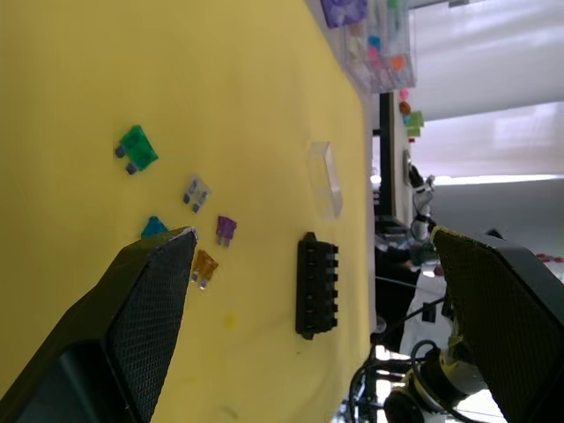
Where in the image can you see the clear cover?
[324, 175]

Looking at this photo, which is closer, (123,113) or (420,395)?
(123,113)

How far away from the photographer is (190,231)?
0.097m

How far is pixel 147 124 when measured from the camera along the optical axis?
0.159 meters

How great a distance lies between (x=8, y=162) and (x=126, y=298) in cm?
7.4

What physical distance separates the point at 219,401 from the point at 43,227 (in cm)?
14.9

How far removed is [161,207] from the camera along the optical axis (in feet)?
0.542

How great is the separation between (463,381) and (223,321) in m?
0.331

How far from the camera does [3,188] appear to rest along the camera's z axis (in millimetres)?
101

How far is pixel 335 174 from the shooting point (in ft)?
1.374

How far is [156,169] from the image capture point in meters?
0.163

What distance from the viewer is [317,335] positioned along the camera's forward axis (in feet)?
1.283

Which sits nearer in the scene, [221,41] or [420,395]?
[221,41]

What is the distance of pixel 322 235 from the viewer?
425mm

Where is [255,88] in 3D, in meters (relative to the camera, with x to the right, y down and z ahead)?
(-0.021, -0.092, 0.271)

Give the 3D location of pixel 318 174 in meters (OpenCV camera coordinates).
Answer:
(0.043, -0.036, 0.399)

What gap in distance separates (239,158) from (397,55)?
0.518 meters
